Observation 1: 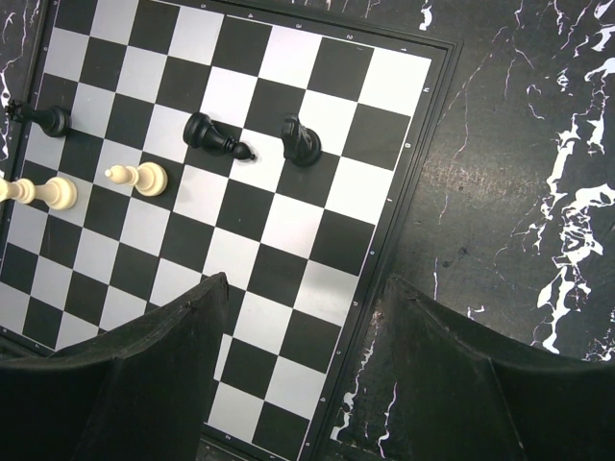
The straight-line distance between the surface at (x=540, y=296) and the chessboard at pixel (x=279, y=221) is 176 millimeters.
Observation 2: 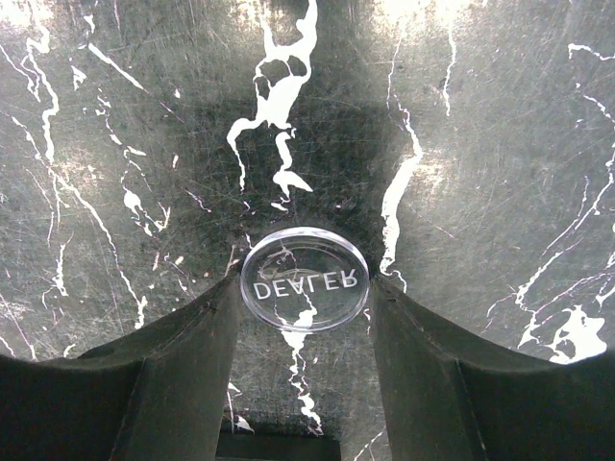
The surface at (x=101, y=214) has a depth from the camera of 137 millimeters.
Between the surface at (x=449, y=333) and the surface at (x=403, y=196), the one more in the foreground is the surface at (x=449, y=333).
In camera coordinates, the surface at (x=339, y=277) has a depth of 145 millimeters.
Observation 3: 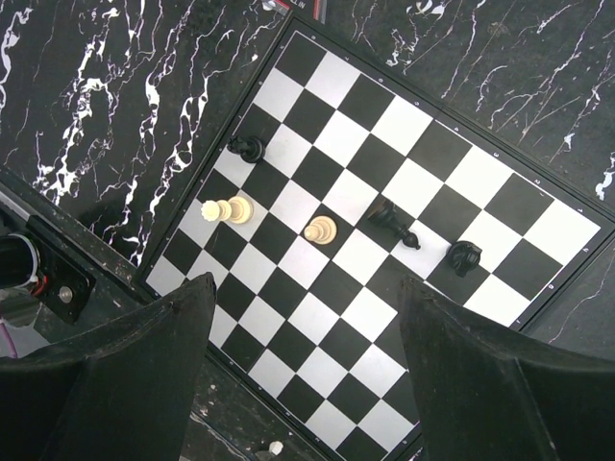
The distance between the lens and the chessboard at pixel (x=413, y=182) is 304 millimeters.
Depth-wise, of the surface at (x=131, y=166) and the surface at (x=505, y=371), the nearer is the surface at (x=505, y=371).
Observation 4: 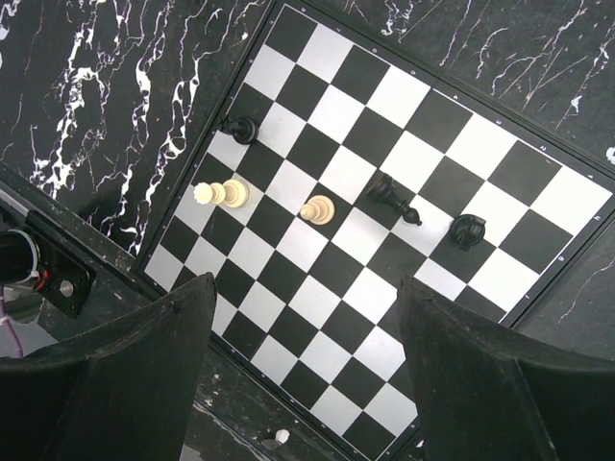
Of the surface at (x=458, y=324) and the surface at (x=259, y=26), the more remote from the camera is the surface at (x=259, y=26).
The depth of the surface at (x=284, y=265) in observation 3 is 343 millimeters.
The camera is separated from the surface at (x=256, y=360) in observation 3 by 361 millimeters.
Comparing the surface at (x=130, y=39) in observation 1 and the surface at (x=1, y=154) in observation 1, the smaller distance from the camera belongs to the surface at (x=130, y=39) in observation 1.
